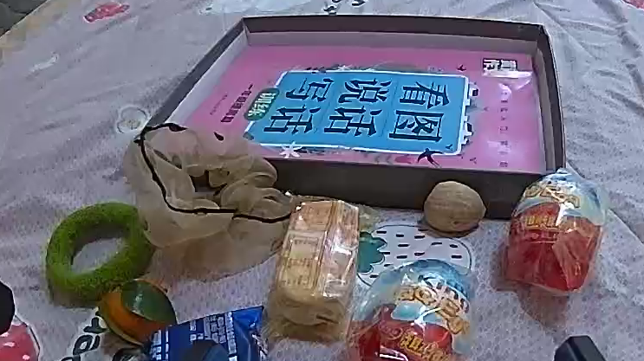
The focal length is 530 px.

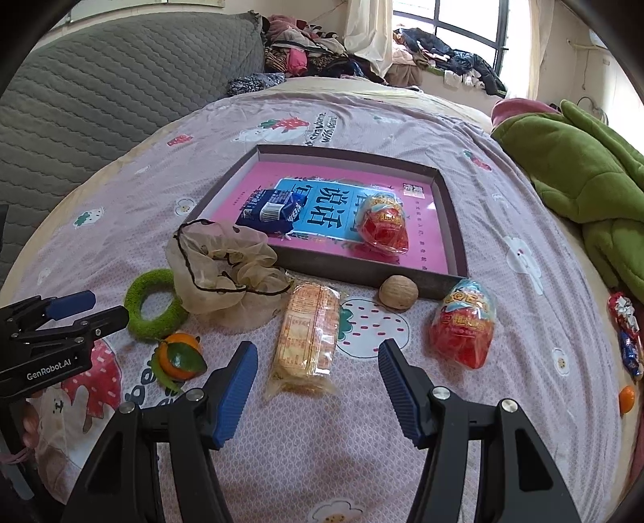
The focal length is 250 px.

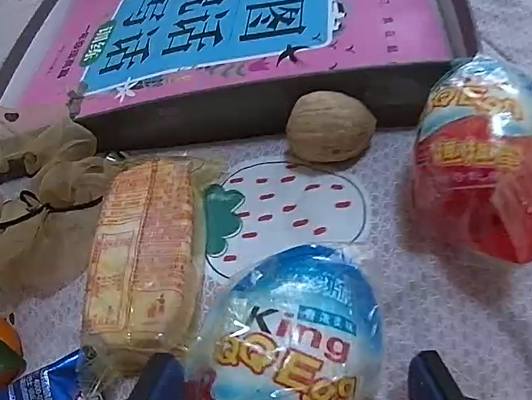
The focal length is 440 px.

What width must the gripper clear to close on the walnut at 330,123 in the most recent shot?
Maybe 36 mm.

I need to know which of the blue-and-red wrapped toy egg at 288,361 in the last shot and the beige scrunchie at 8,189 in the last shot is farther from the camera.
I'd go with the beige scrunchie.

